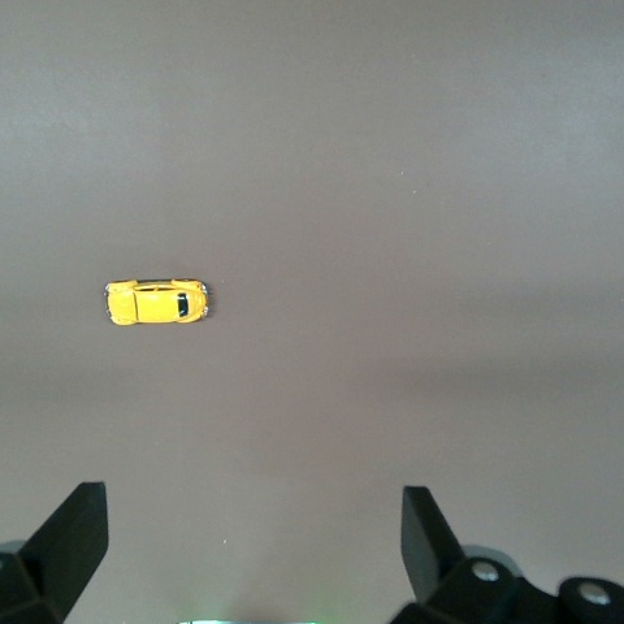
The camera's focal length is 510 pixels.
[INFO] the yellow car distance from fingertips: 38.7 cm
